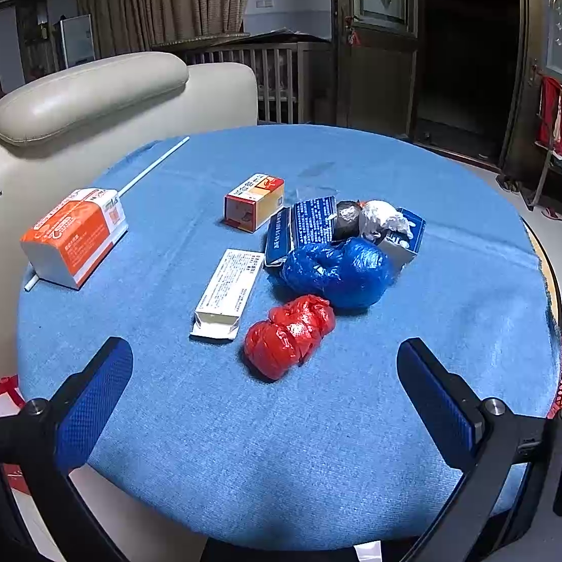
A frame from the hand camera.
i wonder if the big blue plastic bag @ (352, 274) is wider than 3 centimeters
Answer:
yep
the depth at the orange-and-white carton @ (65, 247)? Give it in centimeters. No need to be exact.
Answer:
The distance between the lens and the orange-and-white carton @ (65, 247) is 31 centimeters.
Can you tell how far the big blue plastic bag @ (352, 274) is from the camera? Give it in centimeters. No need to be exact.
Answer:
The big blue plastic bag @ (352, 274) has a depth from the camera of 27 centimeters.
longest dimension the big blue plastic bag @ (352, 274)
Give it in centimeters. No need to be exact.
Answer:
The span of the big blue plastic bag @ (352, 274) along its longest direction is 10 centimeters.
